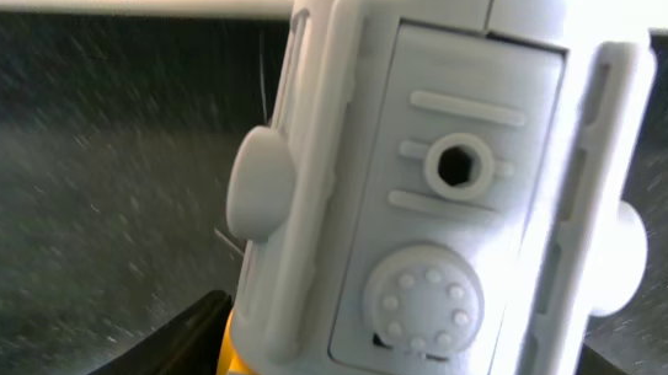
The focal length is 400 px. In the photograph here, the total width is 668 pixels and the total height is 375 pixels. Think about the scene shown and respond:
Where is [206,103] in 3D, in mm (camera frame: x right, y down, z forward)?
(-63, -41, 198)

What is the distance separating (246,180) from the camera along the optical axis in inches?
2.40

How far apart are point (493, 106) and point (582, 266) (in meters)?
0.025

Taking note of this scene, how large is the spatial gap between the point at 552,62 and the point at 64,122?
0.219m

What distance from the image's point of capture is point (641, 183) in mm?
182

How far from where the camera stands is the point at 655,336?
6.85 inches

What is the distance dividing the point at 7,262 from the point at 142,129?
0.090 meters

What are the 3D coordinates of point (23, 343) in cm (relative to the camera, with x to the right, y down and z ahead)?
(-14.6, 7.4, 18.6)

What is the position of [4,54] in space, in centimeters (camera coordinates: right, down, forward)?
(-16.8, -6.8, 20.6)

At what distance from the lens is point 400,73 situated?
56 mm

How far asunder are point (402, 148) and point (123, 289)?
17.9cm

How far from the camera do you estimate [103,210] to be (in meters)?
0.193

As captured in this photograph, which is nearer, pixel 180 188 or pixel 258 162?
pixel 258 162

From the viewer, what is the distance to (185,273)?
0.613 feet

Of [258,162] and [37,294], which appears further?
[37,294]

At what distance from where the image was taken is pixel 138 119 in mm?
198

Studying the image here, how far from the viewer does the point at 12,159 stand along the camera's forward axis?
0.198 meters

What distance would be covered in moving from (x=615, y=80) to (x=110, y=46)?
0.724 feet

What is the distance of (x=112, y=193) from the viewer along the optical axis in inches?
7.62

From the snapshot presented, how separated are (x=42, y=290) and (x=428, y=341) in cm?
20.5

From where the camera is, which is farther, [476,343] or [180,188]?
[180,188]
